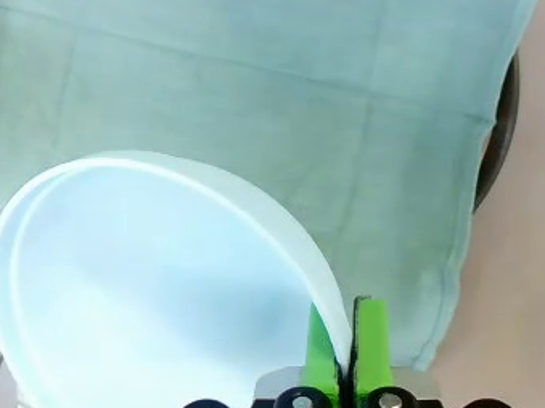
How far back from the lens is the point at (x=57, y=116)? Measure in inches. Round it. approx. 17 inches
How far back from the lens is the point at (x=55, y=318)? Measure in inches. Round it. approx. 7 inches
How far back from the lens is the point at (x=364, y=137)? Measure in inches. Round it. approx. 14 inches
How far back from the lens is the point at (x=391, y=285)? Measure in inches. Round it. approx. 14 inches
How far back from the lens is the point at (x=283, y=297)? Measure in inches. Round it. approx. 6 inches
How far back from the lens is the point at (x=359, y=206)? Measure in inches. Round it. approx. 15 inches
